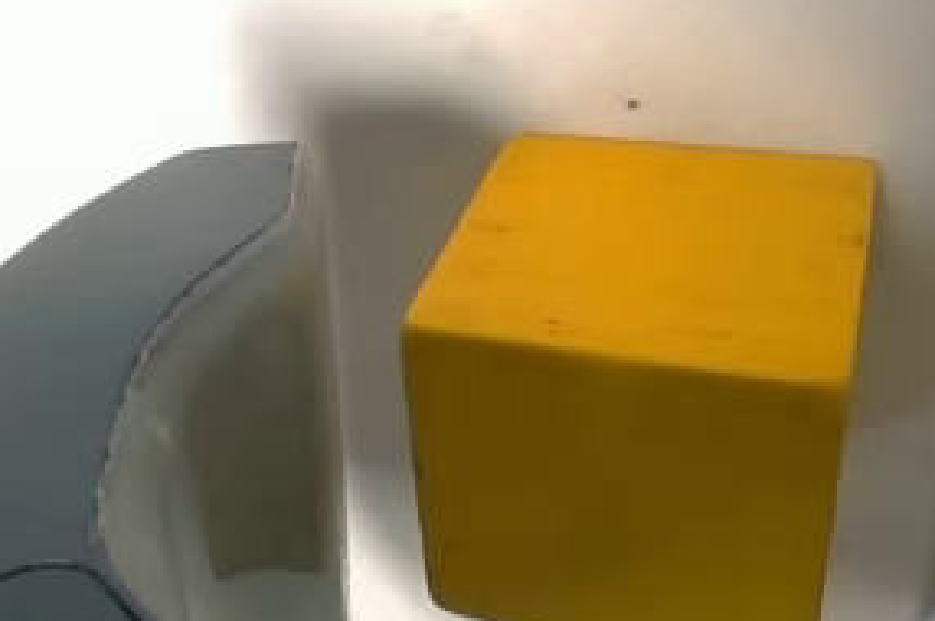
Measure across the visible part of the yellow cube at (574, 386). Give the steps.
True size: about 3.9 cm
Edges: (406, 364), (844, 423)
Size in the image = sqrt((844 - 406)^2 + (423 - 364)^2) = 442 px
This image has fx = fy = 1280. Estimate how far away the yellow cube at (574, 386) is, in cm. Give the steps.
Distance = focal length * true size / size in the image = 1280 * 3.9 / 442 = 11.3 cm
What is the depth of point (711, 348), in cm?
11.4
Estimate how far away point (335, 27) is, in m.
0.153
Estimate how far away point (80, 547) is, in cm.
7.6
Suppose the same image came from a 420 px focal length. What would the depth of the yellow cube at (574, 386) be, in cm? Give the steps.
Distance = focal length * true size / size in the image = 420 * 3.9 / 442 = 3.7 cm
